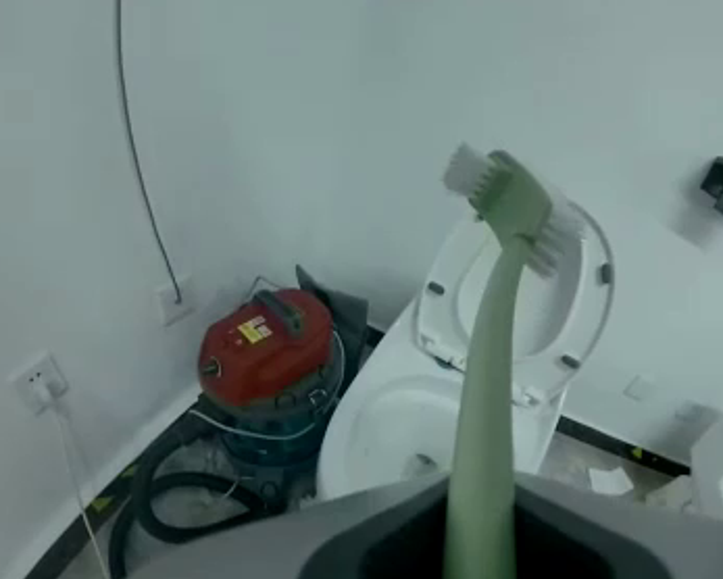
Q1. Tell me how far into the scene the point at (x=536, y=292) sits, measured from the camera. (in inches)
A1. I'd estimate 22.2 inches.

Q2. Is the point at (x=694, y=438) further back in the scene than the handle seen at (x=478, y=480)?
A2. Yes.

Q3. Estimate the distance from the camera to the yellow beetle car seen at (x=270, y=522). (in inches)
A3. The camera can't see the yellow beetle car from here.

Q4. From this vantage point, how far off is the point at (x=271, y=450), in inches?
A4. 27.6 inches.

